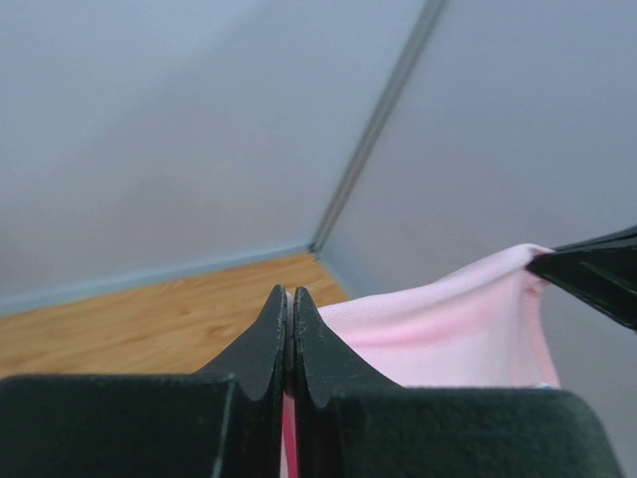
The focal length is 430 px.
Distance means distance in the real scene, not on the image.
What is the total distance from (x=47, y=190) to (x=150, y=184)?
6.00 inches

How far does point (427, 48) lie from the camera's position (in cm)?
82.7

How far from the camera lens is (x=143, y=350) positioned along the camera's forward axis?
71.0cm

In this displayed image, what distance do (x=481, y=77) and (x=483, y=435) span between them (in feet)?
2.749

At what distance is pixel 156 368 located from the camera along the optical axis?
695 mm

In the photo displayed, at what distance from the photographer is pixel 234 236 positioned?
3.024 ft

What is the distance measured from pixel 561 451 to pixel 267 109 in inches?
29.70

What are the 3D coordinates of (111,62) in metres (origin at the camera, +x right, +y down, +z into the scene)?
(-0.264, -0.224, 0.530)

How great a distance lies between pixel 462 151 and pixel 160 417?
85.0cm

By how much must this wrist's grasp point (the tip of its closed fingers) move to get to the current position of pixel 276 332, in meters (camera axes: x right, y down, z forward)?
(0.000, 0.002, -0.047)

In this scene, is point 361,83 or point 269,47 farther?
point 361,83

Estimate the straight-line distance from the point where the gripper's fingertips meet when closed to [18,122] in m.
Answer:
0.543

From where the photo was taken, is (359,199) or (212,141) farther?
(359,199)

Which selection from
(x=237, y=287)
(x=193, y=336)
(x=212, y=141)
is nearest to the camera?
(x=212, y=141)

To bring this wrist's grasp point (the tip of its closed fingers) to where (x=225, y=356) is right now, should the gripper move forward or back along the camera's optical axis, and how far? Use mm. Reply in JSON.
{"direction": "back", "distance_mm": 62}

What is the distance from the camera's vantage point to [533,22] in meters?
0.696

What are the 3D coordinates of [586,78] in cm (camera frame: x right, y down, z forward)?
(39.6, -23.9, 66.0)

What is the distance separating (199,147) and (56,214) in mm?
243

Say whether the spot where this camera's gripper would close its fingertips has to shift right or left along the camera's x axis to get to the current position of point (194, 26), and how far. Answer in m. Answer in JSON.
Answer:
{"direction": "left", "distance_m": 0.156}

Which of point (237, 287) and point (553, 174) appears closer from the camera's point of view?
point (553, 174)

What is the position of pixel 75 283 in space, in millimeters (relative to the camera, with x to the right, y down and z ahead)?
(-432, 79, 736)

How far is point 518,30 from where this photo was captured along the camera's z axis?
2.342 feet

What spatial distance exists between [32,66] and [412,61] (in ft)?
2.135

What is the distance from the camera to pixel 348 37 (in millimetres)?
741

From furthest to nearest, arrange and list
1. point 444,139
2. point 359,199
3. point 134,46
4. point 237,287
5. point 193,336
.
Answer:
point 359,199, point 237,287, point 444,139, point 193,336, point 134,46

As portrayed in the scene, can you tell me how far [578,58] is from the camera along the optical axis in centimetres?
66.2

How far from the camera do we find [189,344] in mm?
757
